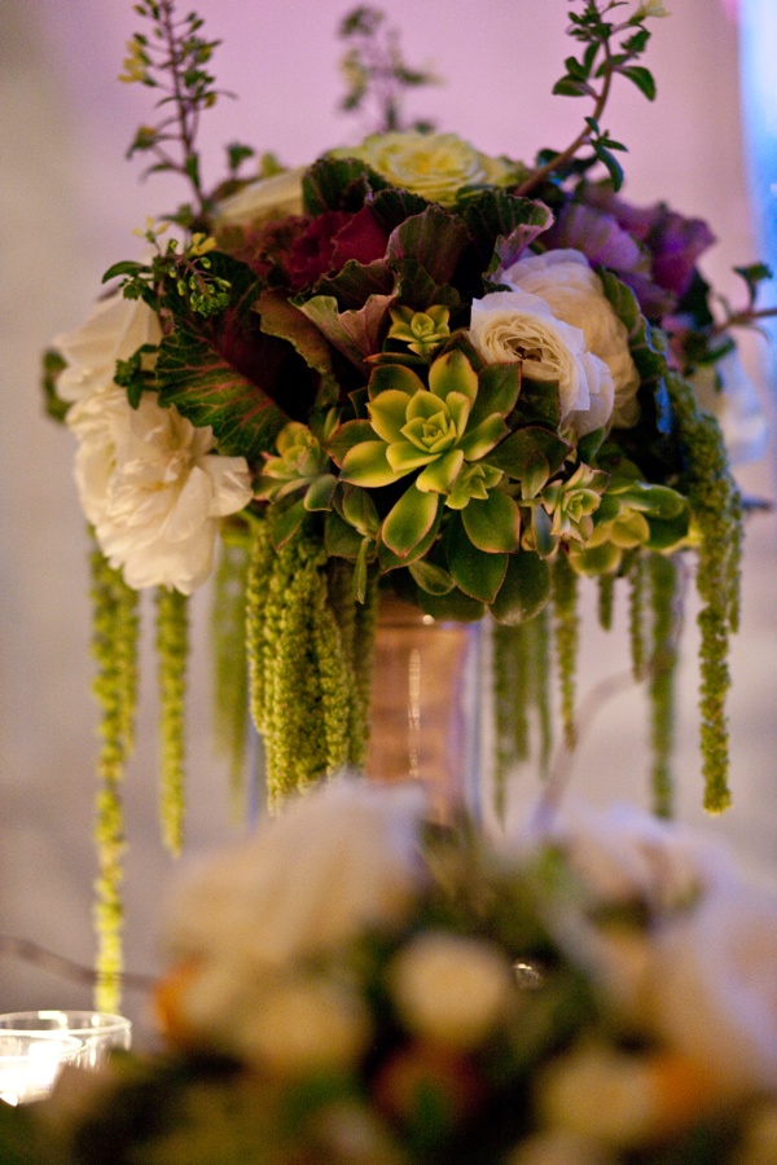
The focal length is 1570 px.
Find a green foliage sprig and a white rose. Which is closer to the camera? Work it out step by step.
Green foliage sprig: at (110, 761), depth ≈ 99.8 cm
White rose: at (304, 878), depth ≈ 56.0 cm
Depths: 56.0 < 99.8
Closer to the camera: white rose
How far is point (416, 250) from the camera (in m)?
0.816
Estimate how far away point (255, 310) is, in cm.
83.7
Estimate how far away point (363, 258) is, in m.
0.831
